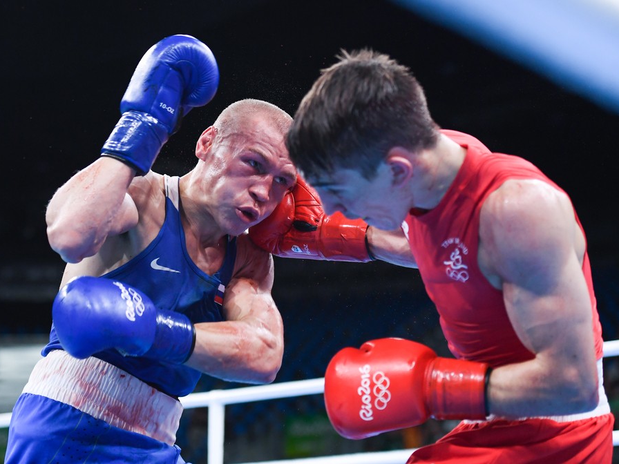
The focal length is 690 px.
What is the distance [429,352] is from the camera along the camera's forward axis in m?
1.67

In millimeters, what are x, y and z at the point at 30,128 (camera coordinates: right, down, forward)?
(-4463, -1660, 11048)

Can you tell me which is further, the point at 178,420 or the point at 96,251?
the point at 178,420

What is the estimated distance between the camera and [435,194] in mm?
1646

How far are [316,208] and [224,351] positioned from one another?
2.34ft

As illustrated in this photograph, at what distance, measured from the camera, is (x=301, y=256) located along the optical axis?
258 centimetres

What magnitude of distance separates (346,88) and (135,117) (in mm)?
762

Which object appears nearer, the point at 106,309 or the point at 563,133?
the point at 106,309

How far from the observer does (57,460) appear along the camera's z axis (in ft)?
6.59

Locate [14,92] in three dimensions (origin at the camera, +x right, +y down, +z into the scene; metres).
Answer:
(-4.57, -2.15, 10.70)

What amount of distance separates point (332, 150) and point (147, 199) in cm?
88

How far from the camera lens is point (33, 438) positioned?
203 centimetres

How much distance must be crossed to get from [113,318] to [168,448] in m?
0.67

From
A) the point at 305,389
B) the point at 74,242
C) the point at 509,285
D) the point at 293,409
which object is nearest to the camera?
the point at 509,285

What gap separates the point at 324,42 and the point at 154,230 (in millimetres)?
8288

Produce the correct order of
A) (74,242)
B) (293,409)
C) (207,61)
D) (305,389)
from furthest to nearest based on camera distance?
(293,409) → (305,389) → (207,61) → (74,242)

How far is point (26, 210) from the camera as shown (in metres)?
11.6

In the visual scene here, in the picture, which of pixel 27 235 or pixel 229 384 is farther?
pixel 27 235

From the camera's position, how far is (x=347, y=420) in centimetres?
164

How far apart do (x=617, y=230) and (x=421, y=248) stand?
9.41 metres

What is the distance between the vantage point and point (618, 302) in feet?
27.1

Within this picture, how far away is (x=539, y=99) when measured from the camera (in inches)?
436

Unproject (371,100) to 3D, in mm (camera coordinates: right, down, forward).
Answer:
(138, -293, 1537)
